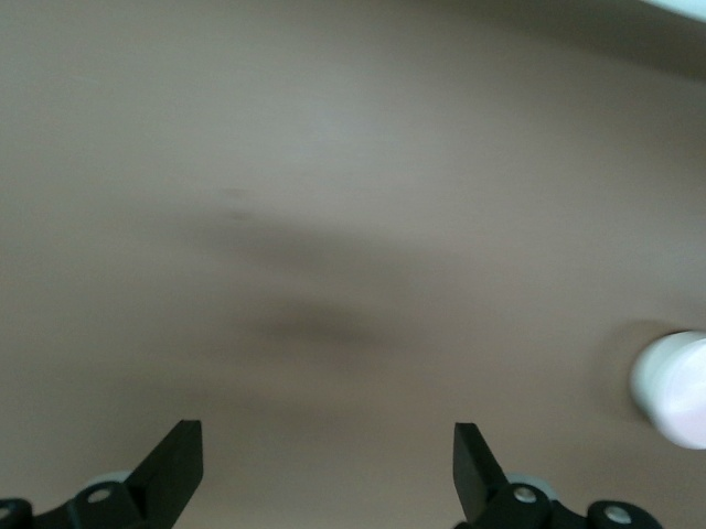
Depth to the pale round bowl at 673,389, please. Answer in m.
0.448
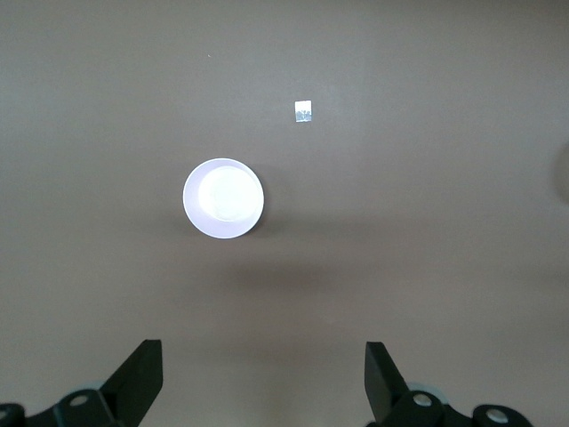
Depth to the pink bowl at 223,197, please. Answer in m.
0.548
